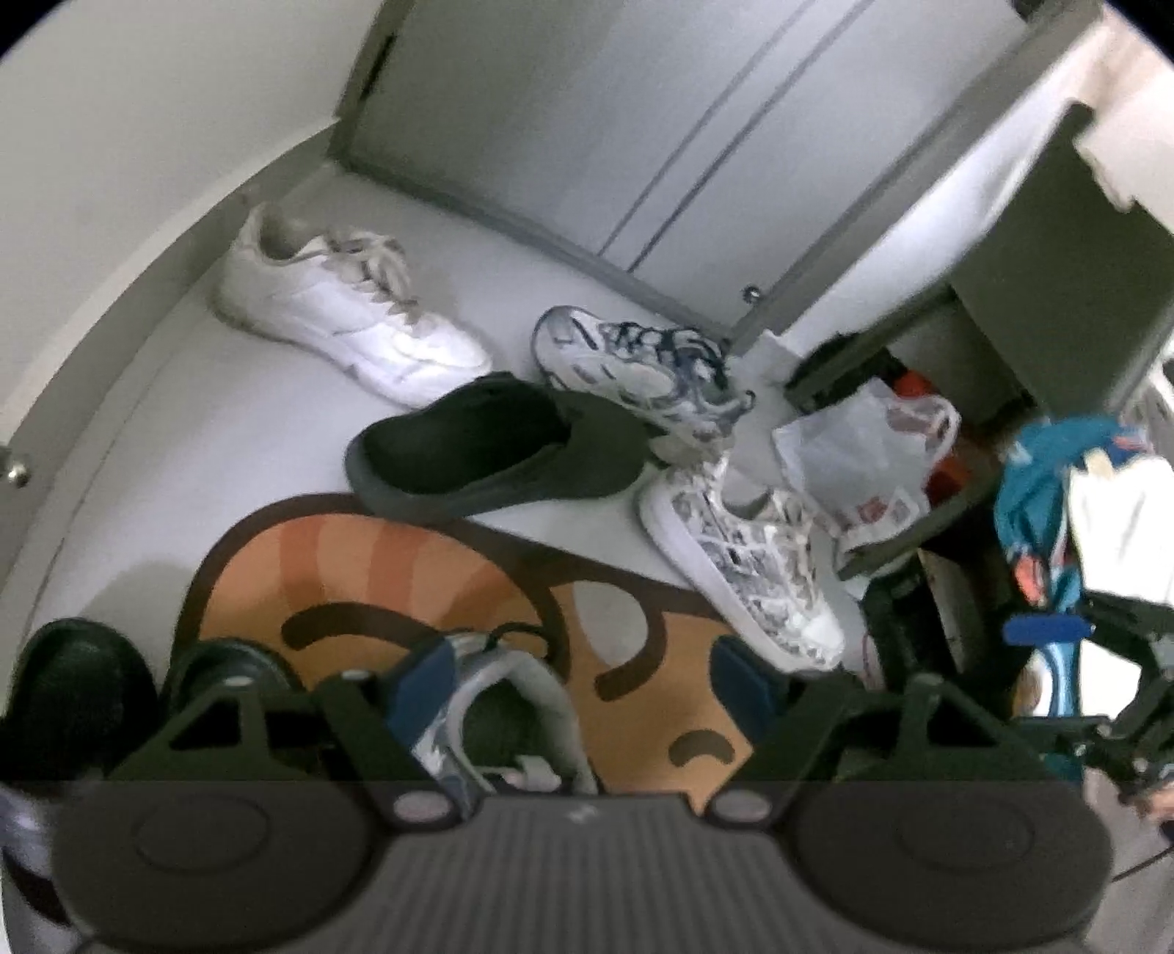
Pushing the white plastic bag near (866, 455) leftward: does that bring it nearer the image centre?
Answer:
yes
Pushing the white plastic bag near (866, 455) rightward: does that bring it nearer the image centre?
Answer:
no
